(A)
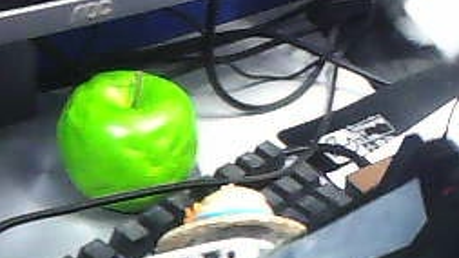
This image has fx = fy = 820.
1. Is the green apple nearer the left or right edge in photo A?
left
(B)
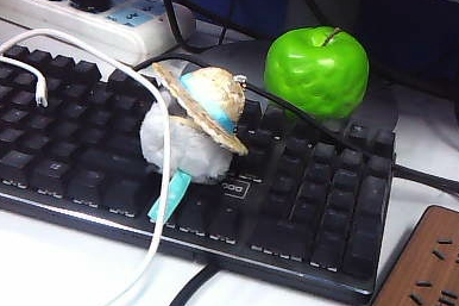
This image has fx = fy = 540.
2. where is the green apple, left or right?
right
